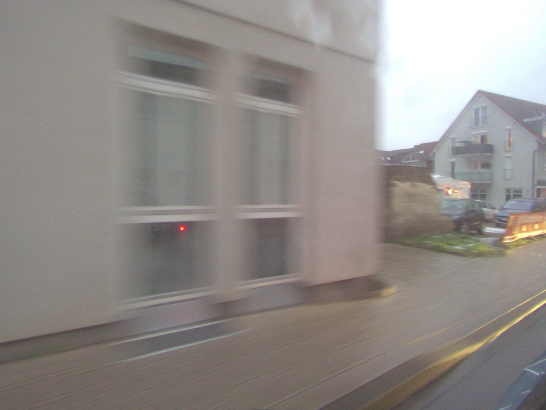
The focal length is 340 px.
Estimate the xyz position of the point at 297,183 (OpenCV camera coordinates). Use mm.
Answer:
(320, -280, 4530)

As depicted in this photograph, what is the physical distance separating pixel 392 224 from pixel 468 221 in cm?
460

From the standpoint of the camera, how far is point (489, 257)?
8991mm

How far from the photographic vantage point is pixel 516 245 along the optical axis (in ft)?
38.2

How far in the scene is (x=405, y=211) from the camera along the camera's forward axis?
11.0 m

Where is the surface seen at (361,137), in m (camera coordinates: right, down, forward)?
(1.25, -0.92, 4.83)

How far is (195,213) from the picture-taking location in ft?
12.2

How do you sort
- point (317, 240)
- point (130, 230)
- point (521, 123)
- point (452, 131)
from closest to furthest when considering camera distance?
point (130, 230) < point (317, 240) < point (521, 123) < point (452, 131)

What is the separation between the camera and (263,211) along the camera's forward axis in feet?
13.8

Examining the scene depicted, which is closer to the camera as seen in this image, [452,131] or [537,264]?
[537,264]

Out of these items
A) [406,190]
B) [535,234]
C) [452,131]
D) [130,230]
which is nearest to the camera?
[130,230]

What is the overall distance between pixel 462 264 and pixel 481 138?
117 ft

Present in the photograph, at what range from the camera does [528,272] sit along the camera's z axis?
24.3 ft

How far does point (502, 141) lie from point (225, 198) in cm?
4012

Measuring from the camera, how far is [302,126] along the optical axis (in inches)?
176

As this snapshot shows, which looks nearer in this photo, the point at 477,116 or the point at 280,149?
the point at 280,149

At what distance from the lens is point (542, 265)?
26.8 ft

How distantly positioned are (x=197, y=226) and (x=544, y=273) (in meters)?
7.43

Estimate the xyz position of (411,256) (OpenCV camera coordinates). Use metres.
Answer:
(3.42, 1.23, 8.52)

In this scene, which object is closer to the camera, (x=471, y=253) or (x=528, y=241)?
(x=471, y=253)

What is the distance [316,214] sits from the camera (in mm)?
4435

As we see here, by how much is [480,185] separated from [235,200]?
40.6 m

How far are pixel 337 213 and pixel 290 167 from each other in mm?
867
